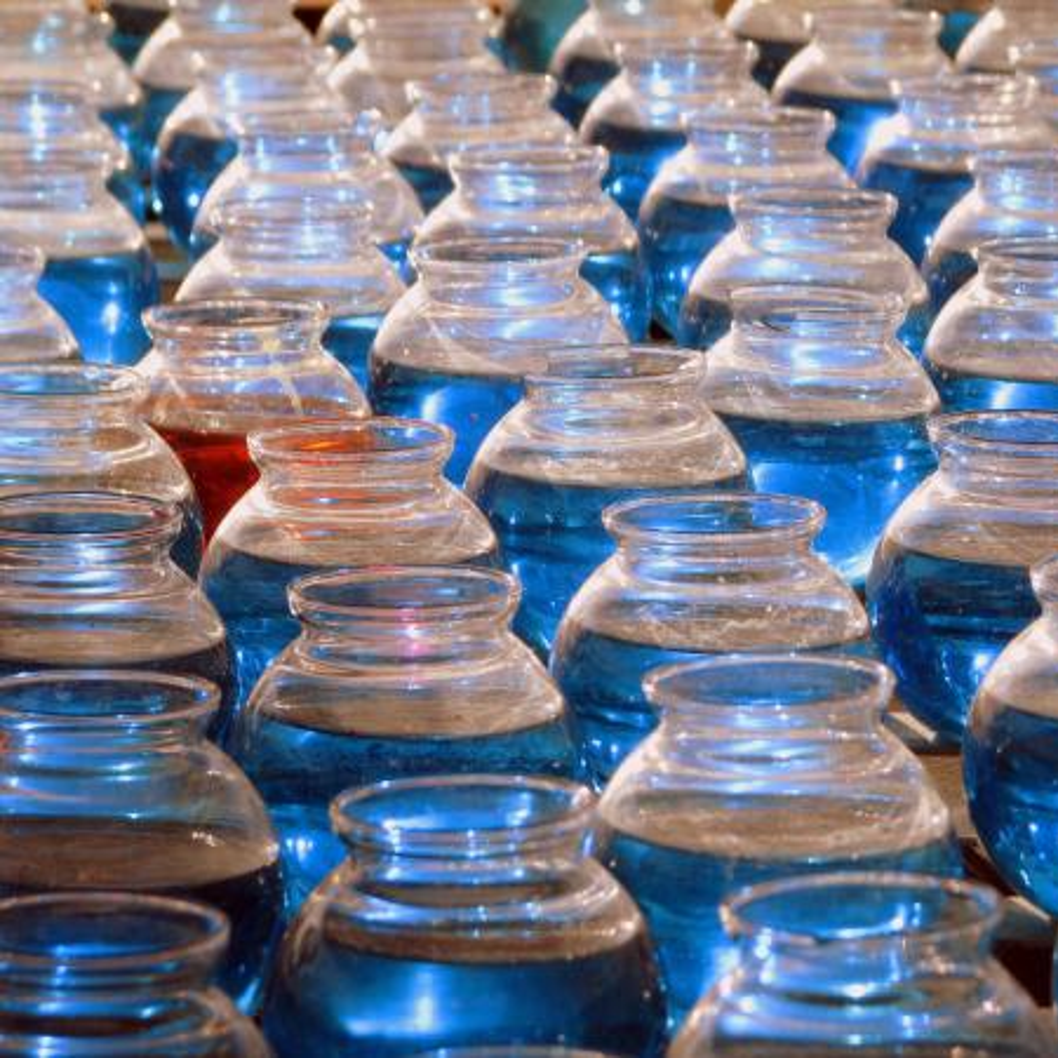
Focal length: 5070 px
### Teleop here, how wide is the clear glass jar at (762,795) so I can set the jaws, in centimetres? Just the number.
10.2

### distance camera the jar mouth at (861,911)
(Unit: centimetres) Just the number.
146.8

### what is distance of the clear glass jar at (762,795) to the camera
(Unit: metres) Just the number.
1.594

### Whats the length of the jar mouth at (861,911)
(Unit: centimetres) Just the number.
8.0

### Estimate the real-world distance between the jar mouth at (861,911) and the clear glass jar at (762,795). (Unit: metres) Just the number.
0.131

